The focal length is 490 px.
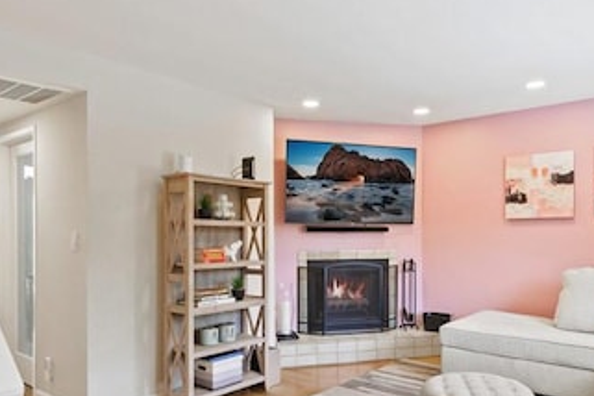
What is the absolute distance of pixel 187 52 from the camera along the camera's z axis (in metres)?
3.31

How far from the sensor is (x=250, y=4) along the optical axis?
264cm

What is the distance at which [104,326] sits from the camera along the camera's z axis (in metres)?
3.27

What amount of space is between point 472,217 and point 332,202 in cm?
145

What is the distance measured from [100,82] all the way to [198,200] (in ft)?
3.35

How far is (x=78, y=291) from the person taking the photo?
3303 millimetres

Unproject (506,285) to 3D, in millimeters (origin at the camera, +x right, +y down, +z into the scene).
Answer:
(2066, 879, 4615)

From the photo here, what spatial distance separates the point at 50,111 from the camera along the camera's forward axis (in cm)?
371

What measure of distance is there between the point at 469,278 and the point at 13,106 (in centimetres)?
428

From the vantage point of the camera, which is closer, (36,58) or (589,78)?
(36,58)

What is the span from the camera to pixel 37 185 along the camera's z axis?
3776mm

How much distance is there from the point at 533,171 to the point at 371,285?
1.92m

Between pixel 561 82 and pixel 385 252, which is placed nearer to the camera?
pixel 561 82

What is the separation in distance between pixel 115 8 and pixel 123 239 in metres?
1.48

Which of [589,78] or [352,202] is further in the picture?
[352,202]

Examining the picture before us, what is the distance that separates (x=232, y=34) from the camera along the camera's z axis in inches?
118

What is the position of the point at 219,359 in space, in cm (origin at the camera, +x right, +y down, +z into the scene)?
(-57, 122, 353)

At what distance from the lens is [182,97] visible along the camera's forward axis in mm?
3899

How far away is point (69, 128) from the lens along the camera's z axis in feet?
11.5

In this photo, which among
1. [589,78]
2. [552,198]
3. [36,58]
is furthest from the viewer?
[552,198]

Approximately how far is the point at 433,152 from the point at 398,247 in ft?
3.54

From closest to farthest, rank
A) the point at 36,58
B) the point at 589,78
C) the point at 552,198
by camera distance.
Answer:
the point at 36,58, the point at 589,78, the point at 552,198

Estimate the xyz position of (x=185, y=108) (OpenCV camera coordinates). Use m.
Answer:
(-0.83, -0.65, 3.92)
